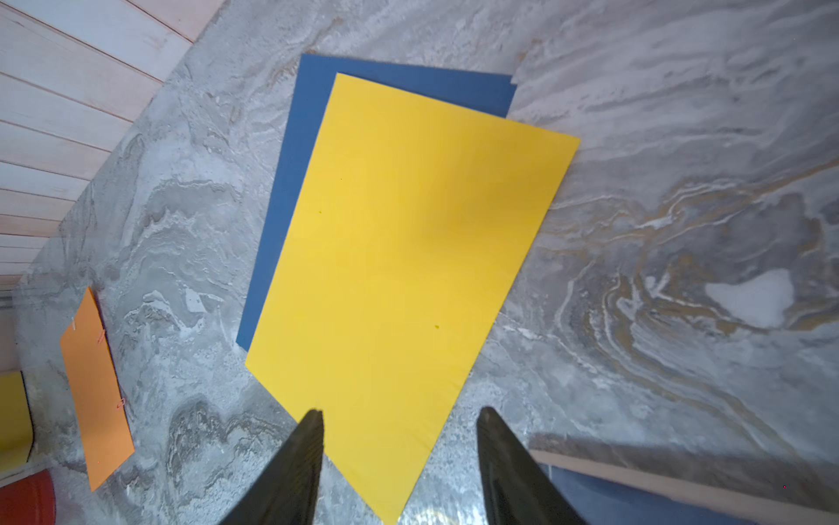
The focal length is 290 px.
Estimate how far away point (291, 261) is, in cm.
21.0
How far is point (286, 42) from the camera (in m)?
0.215
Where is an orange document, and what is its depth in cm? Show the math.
Location: (91, 376)
Edges: (79, 308), (113, 471)
Span in the image = √((113 - 79)² + (471 - 308)²) = 167 px
Actual span ≈ 21.4 cm
Distance = focal length × actual span / span in the image = 290 × 21.4 / 167 = 37.2 cm
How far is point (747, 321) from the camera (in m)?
0.103
